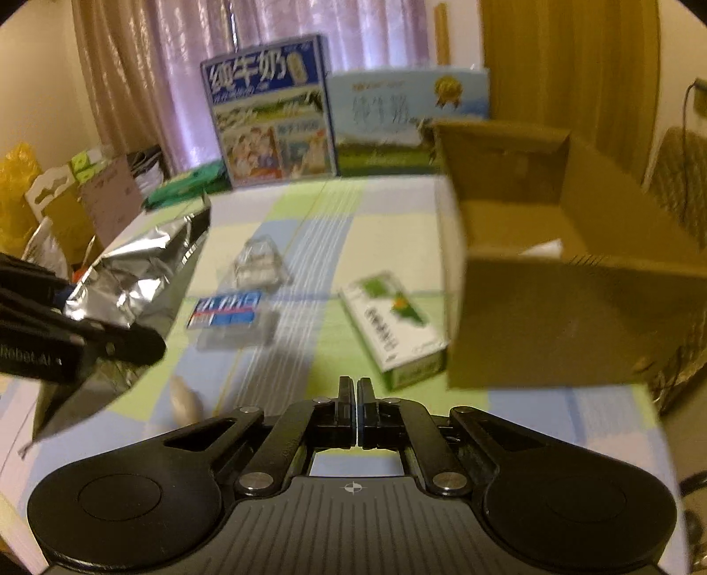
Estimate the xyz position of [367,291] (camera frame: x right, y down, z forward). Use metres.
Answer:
(0.014, -0.013, 0.302)

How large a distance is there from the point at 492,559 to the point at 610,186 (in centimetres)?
39.8

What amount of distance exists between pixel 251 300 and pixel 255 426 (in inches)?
9.63

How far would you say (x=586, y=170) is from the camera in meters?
0.326

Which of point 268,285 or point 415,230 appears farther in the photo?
point 415,230

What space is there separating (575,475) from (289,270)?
36.7 cm

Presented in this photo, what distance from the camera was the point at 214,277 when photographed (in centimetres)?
39.9

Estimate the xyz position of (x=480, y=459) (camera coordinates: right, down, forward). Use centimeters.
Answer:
(2.9, 3.5, 6.5)

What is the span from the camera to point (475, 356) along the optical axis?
0.216 m

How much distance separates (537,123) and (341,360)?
65.4 cm

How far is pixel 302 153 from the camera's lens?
0.547m

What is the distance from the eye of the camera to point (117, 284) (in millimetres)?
146

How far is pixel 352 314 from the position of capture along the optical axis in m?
0.285

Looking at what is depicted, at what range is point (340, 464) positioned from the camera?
0.213 metres

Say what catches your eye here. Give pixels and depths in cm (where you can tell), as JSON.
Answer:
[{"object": "open cardboard box", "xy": [570, 266], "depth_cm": 15.2}, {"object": "blue label", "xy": [232, 314], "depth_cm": 29.9}, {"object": "clear wrapper", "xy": [261, 261]}]

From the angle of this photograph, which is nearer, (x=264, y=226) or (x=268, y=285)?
(x=268, y=285)

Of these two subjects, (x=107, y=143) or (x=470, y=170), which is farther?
(x=107, y=143)

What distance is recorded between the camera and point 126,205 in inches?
44.45
